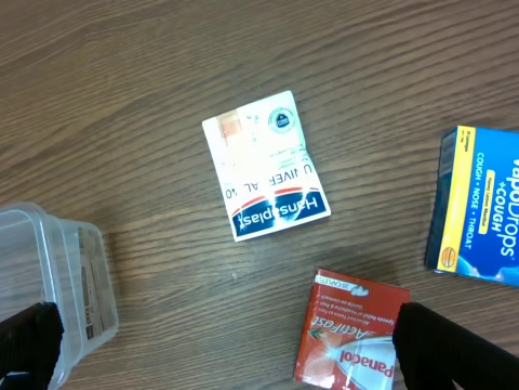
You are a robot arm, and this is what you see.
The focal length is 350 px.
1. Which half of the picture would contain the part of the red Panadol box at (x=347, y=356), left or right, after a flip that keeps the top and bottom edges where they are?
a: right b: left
b: left
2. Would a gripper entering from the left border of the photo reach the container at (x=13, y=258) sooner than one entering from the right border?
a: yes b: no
a: yes
